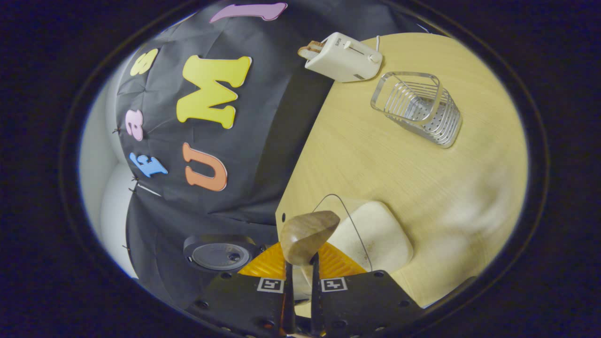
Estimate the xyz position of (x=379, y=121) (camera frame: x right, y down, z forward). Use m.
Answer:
(0.189, -0.162, 0.298)

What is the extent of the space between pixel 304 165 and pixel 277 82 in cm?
40.9

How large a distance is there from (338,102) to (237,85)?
0.381 metres

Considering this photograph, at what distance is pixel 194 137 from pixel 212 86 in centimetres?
29.5

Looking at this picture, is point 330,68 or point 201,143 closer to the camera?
point 330,68

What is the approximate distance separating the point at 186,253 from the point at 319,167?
53.0 cm

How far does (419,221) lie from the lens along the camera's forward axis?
182 mm

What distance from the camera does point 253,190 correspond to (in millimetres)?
901

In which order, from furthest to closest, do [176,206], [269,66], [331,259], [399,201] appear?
1. [176,206]
2. [269,66]
3. [399,201]
4. [331,259]

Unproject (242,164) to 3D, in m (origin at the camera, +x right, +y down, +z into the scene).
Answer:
(-0.276, -0.107, 0.746)

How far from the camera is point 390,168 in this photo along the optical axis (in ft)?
0.857

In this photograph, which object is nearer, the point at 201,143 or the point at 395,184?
the point at 395,184

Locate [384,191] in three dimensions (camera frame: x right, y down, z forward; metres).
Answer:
(0.167, 0.018, 0.266)

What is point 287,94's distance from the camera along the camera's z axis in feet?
1.659

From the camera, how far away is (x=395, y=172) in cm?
24.8

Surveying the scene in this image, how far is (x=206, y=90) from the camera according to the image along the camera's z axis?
0.420 meters

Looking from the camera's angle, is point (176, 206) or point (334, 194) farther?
point (176, 206)

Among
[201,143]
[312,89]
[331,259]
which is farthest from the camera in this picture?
[201,143]

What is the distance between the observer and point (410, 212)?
0.203 metres

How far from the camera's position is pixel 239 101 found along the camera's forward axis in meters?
0.496

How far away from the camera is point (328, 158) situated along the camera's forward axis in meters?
0.483

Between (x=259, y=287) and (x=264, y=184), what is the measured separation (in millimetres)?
834

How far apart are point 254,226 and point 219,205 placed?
0.992 feet
